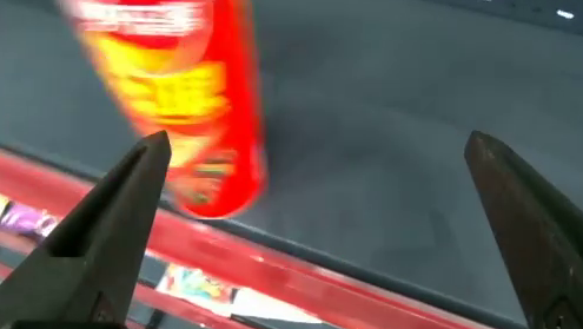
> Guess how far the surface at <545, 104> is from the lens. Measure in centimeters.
31.6 centimeters
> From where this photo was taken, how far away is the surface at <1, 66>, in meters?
0.311 meters
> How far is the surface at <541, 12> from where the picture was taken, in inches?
14.1 inches
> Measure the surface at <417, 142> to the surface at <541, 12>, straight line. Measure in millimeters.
198 millimeters
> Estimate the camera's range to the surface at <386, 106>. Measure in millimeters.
306 millimeters
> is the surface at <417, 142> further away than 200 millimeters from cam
yep
